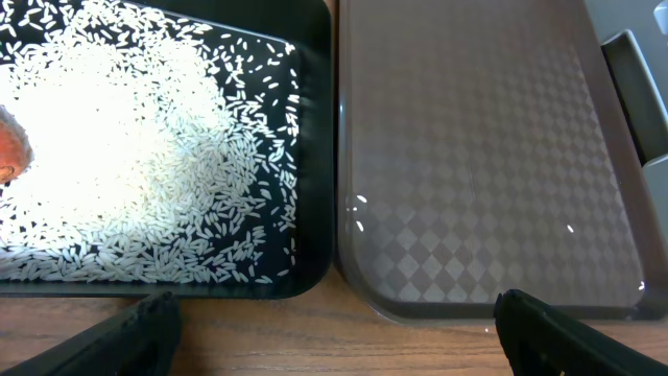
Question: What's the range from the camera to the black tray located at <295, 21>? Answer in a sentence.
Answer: By my estimate, the black tray located at <295, 21> is 231mm from the camera.

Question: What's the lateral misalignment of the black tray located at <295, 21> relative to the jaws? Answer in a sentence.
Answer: To line the gripper up with the black tray located at <295, 21>, it needs to move 28mm to the left.

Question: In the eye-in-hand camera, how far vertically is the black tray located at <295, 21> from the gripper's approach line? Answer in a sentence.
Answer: The gripper-frame vertical offset from the gripper line to the black tray located at <295, 21> comes out to 73mm up.

